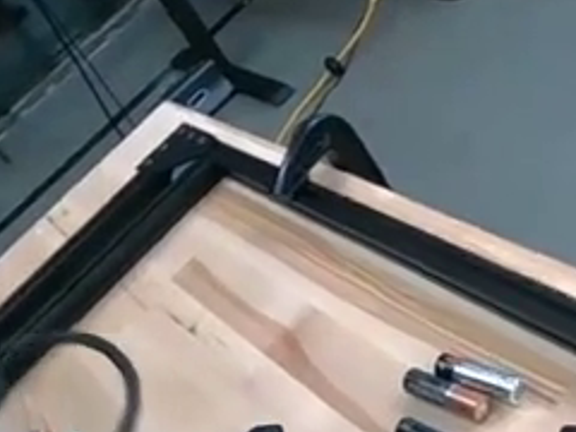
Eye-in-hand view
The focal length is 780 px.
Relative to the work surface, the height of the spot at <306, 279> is 0.0 centimetres.
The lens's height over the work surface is 32.9 centimetres.
